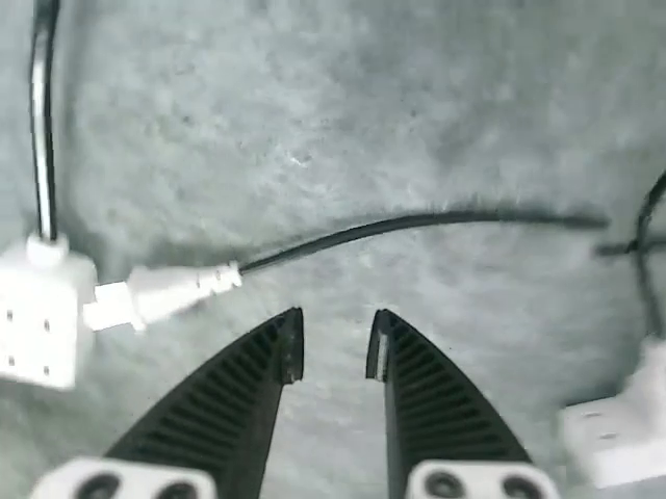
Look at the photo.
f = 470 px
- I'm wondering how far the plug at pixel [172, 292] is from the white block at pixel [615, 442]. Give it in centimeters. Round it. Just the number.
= 18
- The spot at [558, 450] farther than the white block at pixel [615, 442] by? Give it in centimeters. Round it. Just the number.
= 4
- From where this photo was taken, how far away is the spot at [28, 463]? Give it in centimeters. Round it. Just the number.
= 23
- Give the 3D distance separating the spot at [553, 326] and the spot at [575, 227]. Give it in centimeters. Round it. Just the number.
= 4
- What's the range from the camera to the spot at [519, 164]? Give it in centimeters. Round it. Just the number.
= 15
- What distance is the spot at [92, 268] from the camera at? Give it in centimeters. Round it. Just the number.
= 17
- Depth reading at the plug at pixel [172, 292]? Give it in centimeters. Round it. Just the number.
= 16
